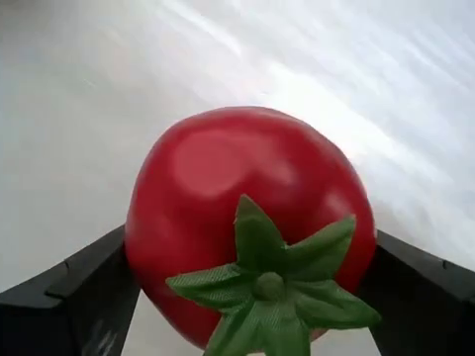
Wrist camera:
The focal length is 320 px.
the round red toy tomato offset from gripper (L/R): 0.5 cm to the left
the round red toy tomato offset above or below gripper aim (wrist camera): 2.6 cm up
